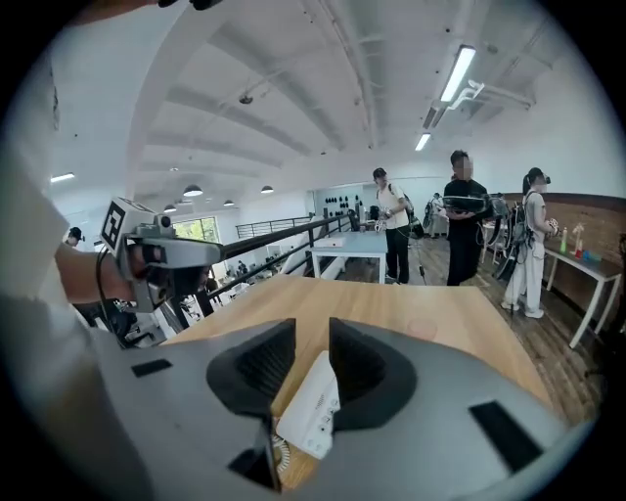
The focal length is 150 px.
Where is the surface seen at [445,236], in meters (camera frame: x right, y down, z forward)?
(4.634, -0.358, 4.127)

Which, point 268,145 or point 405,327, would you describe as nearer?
point 405,327

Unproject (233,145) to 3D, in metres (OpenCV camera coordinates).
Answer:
(-2.465, -3.139, 3.716)

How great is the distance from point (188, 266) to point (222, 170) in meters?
6.230

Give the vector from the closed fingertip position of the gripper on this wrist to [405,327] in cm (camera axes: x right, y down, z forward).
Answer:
(31.7, 21.8, 30.5)

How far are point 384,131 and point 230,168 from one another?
557.3 centimetres

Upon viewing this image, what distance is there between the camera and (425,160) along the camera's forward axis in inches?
155.80

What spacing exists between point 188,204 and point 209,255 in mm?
7187

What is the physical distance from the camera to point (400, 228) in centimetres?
193.5

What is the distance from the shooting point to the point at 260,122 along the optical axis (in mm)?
3117

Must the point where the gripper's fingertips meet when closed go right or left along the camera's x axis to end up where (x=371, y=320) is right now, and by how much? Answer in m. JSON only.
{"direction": "right", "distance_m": 0.218}

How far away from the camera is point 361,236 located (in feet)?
6.471

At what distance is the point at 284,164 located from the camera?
244.89 inches

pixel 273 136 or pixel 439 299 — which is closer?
pixel 439 299

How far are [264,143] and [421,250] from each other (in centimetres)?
557.4

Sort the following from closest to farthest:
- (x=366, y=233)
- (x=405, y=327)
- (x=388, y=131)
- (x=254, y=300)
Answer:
(x=405, y=327)
(x=254, y=300)
(x=366, y=233)
(x=388, y=131)

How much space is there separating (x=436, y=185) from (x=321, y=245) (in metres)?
5.266

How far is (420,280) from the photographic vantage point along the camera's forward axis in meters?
2.018

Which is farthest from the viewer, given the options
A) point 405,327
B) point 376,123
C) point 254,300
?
point 376,123

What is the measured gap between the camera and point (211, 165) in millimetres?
4251

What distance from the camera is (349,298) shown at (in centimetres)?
63.4

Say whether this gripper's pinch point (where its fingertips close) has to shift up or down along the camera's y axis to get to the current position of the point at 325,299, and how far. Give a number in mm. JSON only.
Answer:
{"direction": "down", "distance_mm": 192}

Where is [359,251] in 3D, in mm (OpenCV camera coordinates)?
(443, 52, 1367)

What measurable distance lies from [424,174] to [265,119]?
5.280m

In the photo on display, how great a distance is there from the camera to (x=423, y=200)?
440.2cm

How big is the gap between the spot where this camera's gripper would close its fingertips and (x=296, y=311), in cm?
53.4

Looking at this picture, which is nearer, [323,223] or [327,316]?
[327,316]
